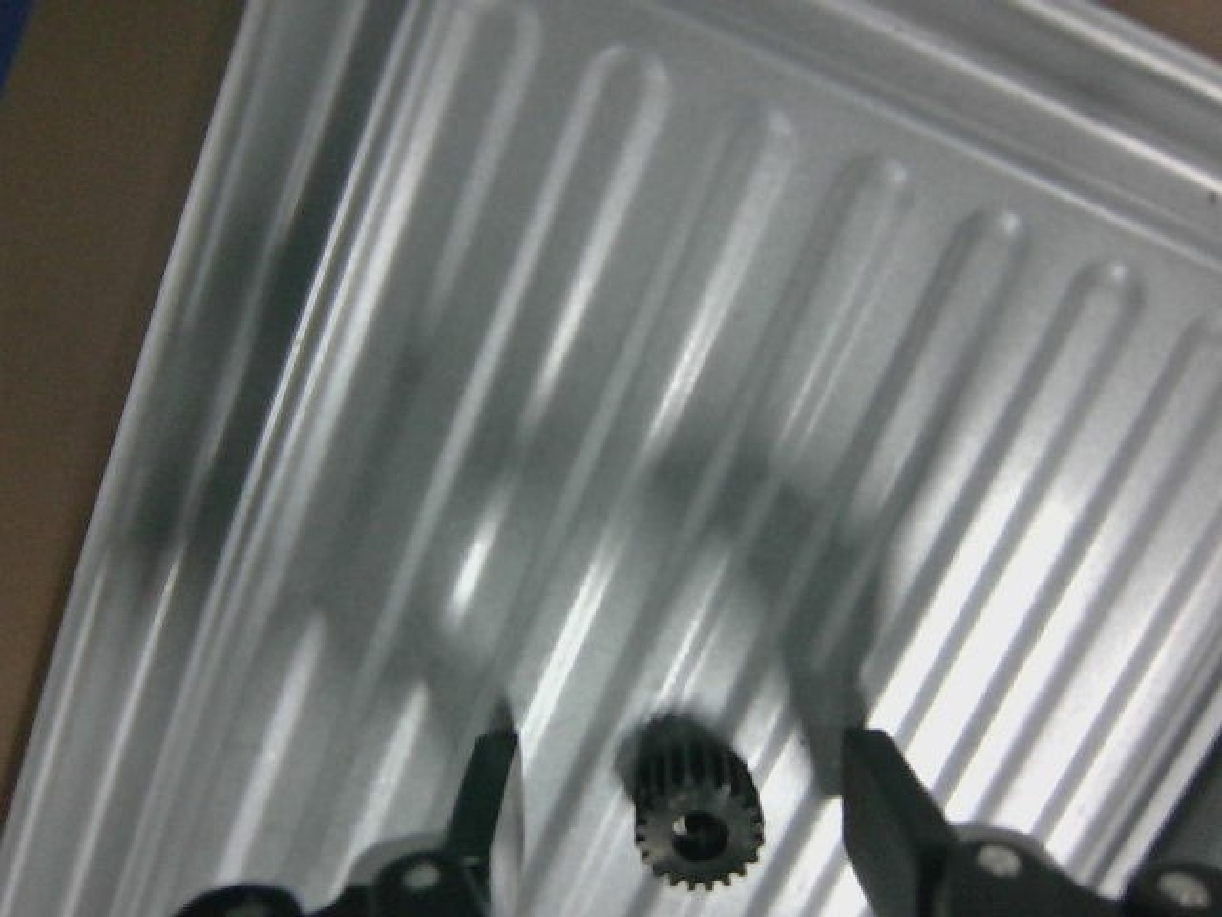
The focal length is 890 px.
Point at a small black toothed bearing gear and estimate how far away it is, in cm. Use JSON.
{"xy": [694, 793], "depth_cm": 14.6}
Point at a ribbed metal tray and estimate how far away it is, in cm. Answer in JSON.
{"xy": [736, 363], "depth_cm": 14.2}
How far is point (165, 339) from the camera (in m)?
0.140
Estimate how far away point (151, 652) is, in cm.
15.1
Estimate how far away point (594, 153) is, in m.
0.135
